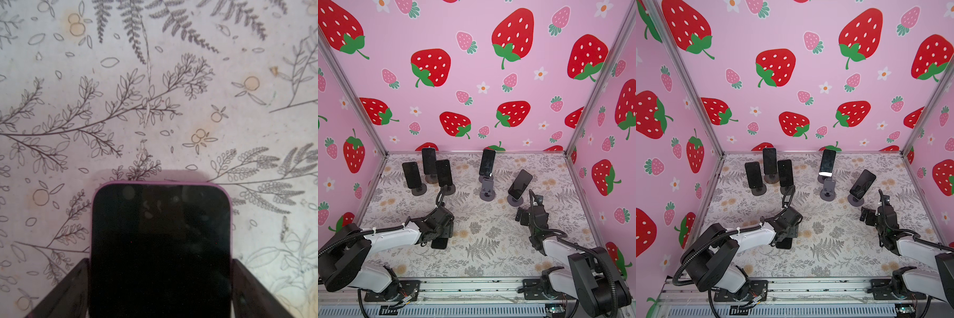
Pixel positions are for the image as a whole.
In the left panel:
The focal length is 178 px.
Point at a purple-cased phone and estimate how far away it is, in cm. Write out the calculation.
Location: (161, 220)
Edge pixels: (91, 250), (230, 250)
Apparent span = 230 - 91 = 139 px
Physical span: about 6.9 cm
Distance = focal length * physical span / apparent span = 178 * 6.9 / 139 = 8.8 cm
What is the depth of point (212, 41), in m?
0.105
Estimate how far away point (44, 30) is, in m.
0.105
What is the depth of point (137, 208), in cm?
9.0
